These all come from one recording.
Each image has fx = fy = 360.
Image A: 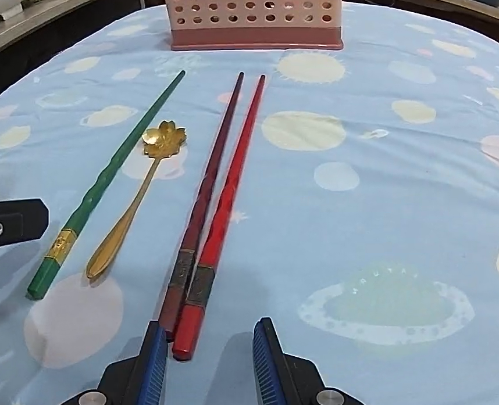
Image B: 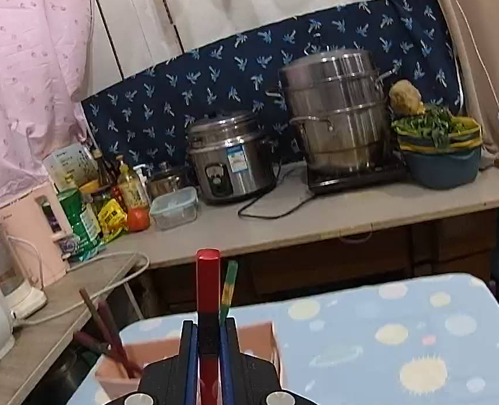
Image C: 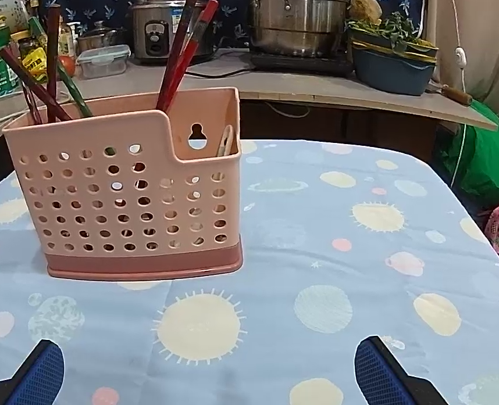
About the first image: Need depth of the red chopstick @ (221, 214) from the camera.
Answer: 17.0 centimetres.
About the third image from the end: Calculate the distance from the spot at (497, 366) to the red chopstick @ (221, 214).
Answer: 14.2 centimetres.
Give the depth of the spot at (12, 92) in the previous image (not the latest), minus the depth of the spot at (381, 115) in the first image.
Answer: 76.4 centimetres.
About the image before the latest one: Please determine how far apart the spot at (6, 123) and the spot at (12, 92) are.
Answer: 13.9 centimetres.
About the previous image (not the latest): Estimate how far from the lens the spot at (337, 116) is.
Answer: 88.8 centimetres.
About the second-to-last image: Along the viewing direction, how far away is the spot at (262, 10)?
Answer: 125.3 centimetres.
